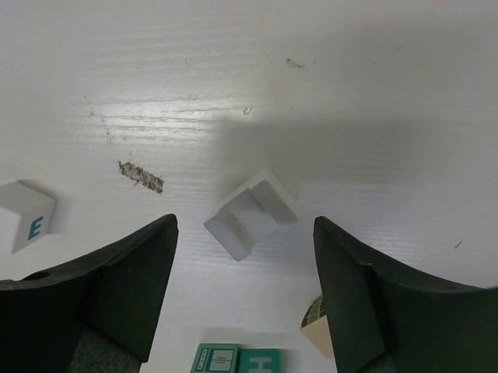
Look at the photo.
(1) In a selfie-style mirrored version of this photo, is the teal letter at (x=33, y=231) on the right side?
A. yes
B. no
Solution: A
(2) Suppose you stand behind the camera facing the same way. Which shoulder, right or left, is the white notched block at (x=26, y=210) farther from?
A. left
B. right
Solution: B
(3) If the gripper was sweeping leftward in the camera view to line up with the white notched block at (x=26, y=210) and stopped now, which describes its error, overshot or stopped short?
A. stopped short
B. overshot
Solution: A
